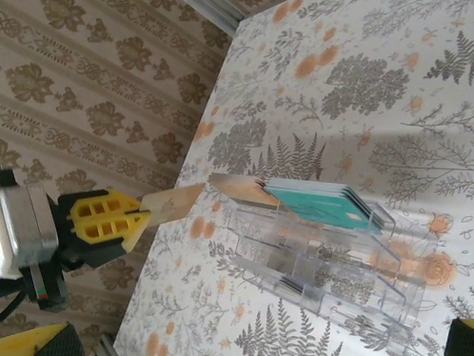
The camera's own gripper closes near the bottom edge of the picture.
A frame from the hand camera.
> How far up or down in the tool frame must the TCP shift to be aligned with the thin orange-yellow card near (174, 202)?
down by 8.1cm
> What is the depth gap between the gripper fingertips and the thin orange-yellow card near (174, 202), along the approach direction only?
24.8cm
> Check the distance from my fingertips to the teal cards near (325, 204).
19.1cm
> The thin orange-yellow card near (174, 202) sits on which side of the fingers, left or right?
left
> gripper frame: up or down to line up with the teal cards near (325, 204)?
down
